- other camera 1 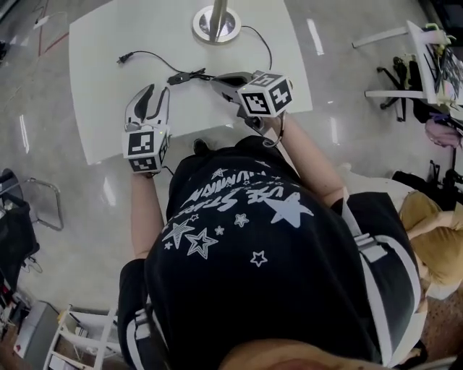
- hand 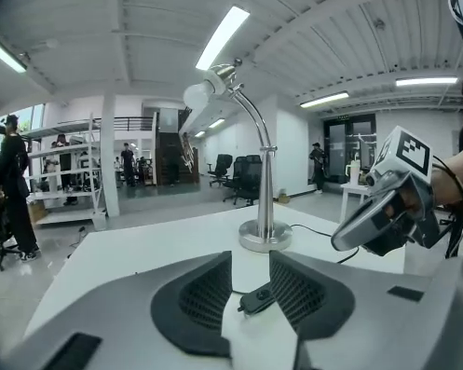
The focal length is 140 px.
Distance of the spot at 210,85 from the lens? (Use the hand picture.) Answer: The spot at 210,85 lies at roughly 0.8 feet from the camera.
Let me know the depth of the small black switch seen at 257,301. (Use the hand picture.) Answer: The image puts the small black switch seen at 257,301 at a depth of 0.5 feet.
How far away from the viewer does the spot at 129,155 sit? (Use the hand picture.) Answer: The camera depth at the spot at 129,155 is 12.7 feet.
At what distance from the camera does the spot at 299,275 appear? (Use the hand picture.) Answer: The image puts the spot at 299,275 at a depth of 0.2 feet.
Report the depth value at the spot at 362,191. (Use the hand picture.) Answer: Measured from the camera, the spot at 362,191 is 3.3 feet away.
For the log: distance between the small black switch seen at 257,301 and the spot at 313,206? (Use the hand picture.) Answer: The small black switch seen at 257,301 and the spot at 313,206 are 10.4 feet apart.
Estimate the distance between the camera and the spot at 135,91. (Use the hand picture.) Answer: The depth of the spot at 135,91 is 7.8 feet.
